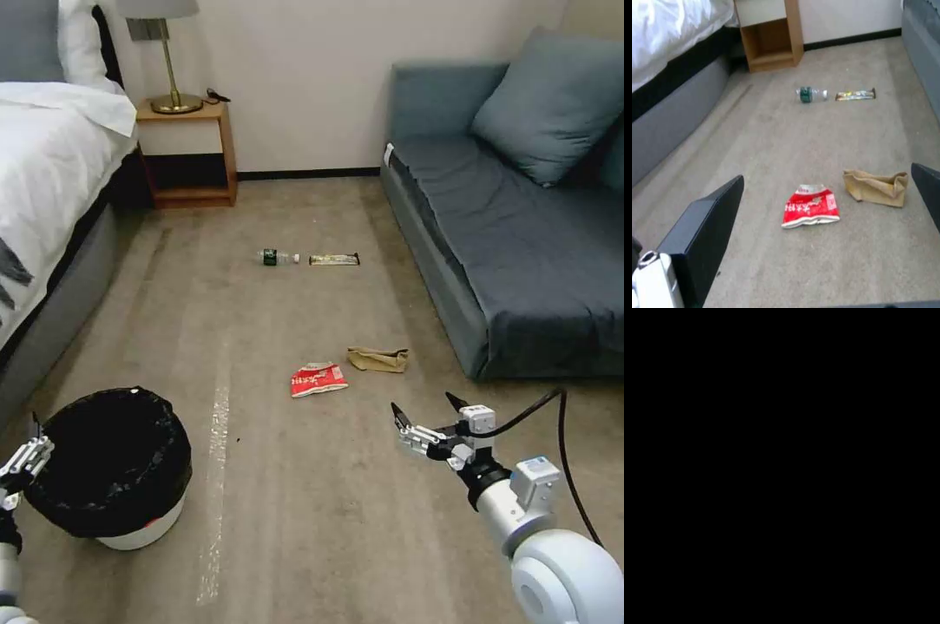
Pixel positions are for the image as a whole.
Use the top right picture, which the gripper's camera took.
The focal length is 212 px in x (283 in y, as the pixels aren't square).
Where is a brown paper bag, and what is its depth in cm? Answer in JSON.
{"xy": [876, 188], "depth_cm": 60.4}
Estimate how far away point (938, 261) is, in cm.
47.4
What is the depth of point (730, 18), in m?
1.448
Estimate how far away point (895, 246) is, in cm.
51.5
